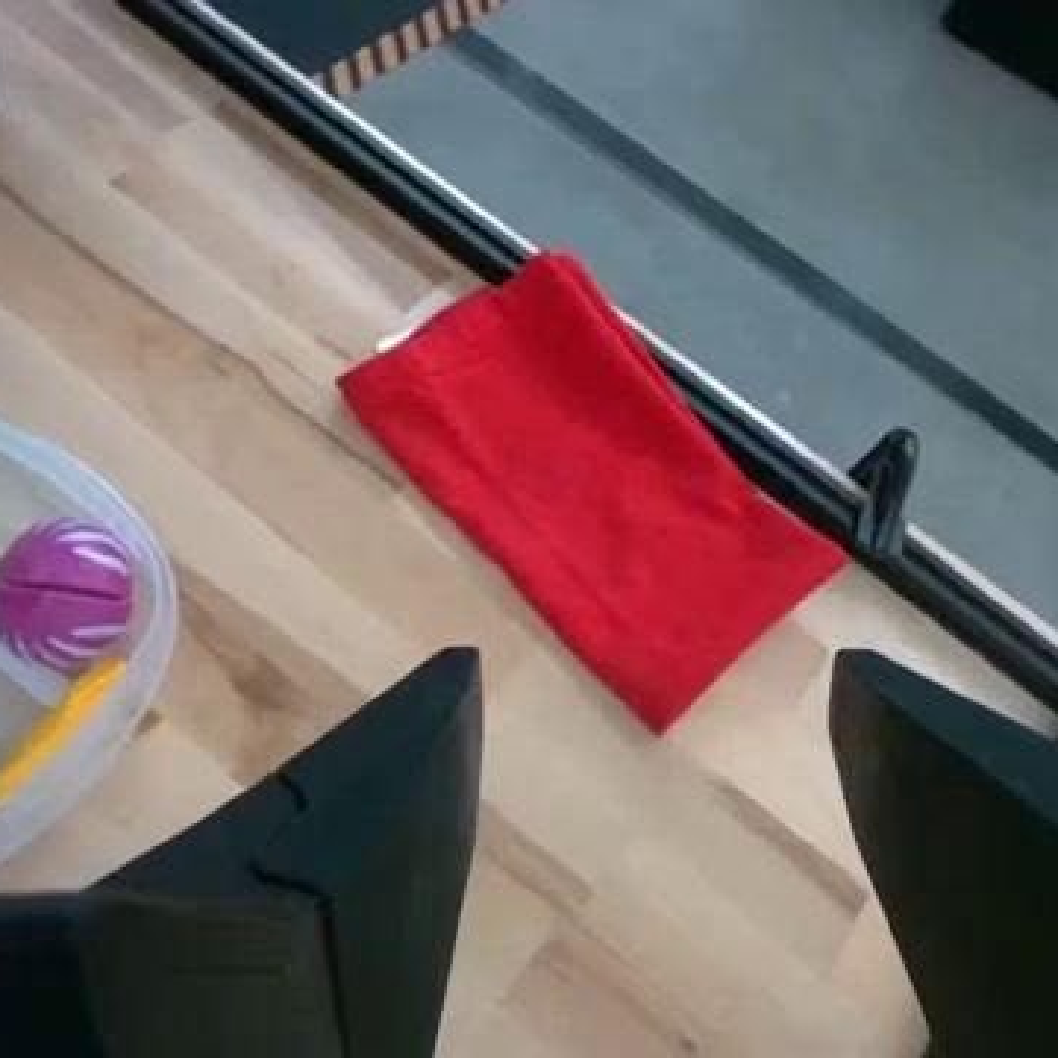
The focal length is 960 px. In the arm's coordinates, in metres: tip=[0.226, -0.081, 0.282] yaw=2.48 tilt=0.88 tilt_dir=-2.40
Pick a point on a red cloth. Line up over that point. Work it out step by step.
Red cloth: at (589, 483)
Spot straight below the gripper: (461, 939)
Offset right in the picture ≈ 0.046 m
Offset up in the picture ≈ 0.203 m
Picture right, in the arm's axes = (cos(yaw), sin(yaw)) = (cos(2.48), sin(2.48)) = (-0.789, 0.614)
Picture up, in the arm's axes = (-sin(yaw), cos(yaw)) = (-0.614, -0.789)
Move = offset right * picture right + offset up * picture up = 0.046 * (-0.789, 0.614) + 0.203 * (-0.614, -0.789) = (-0.161, -0.132) m
New position = tip + move = (0.226, -0.081) + (-0.161, -0.132) = (0.065, -0.213) m
Distance to move = sqrt((-0.161)^2 + (-0.132)^2) = 0.208 m
Lined up before the move (within 0.02 m)? 0.208 >= 0.02, so no
